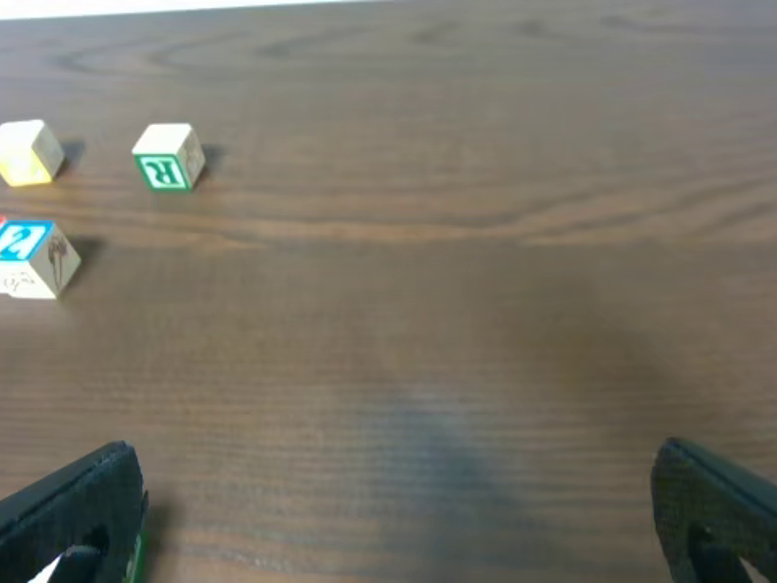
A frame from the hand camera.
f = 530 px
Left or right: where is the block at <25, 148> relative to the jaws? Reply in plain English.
The block at <25, 148>? left.
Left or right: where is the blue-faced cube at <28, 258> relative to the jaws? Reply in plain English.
The blue-faced cube at <28, 258>? left.
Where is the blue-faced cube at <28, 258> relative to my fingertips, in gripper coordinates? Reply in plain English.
Move the gripper 184 mm left, 24 mm down and 174 mm forward.
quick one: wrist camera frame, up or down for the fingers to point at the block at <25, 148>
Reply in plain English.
Shift up.
